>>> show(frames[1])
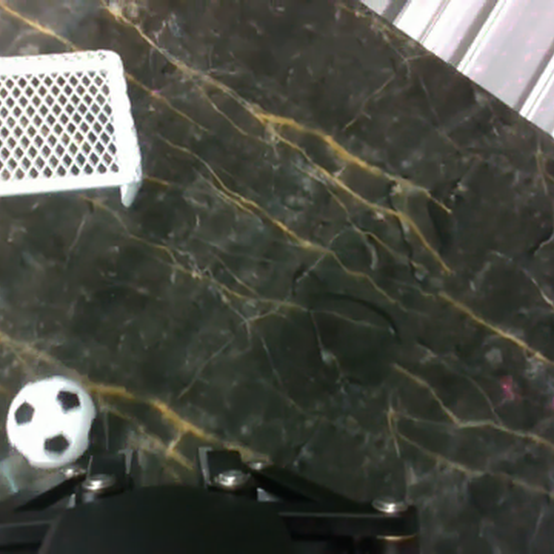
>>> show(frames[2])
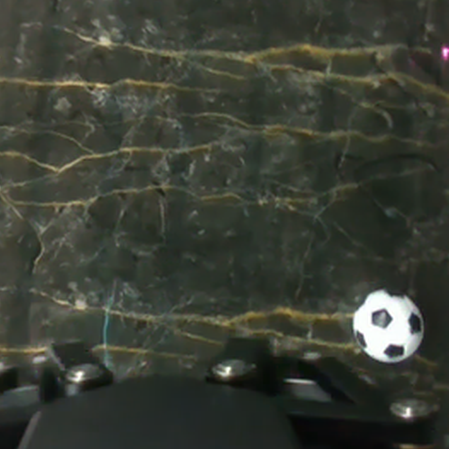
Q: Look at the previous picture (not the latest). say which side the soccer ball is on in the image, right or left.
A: left
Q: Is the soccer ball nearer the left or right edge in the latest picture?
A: right
